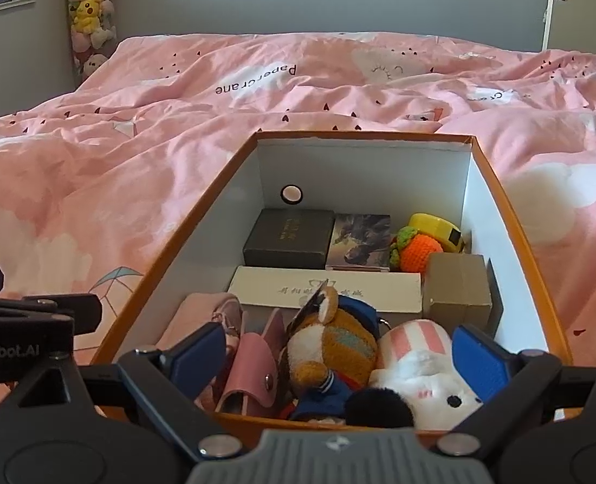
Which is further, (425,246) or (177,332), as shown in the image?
(425,246)

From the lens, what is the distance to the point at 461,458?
0.166 ft

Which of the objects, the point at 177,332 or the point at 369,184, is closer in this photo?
the point at 177,332

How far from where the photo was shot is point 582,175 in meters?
0.317

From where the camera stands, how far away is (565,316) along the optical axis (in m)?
0.253

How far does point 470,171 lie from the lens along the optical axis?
0.359 metres

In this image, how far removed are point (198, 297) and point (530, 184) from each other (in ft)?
1.094

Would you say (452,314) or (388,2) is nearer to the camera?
(452,314)

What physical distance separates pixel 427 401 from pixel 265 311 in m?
0.163

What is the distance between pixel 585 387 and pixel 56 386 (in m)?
0.124

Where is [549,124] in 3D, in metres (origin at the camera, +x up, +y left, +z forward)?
(0.167, -0.353, 0.451)

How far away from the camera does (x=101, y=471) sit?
1.84 inches

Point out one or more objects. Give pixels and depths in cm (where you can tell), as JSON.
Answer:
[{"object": "white glasses case", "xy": [388, 292]}, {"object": "white striped plush", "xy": [423, 355]}, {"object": "orange cardboard box", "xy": [521, 236], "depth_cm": 21.9}, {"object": "fox plush", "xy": [331, 344], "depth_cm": 22.6}, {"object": "brown carton", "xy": [461, 295], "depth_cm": 26.3}, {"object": "pink pouch", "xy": [250, 366], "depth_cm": 21.0}]

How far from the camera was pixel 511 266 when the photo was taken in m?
0.231

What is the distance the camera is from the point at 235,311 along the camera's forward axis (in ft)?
0.862

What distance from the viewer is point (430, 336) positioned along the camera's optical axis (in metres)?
0.233

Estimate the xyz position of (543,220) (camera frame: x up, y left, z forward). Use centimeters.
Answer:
(1.9, -22.9, 31.5)
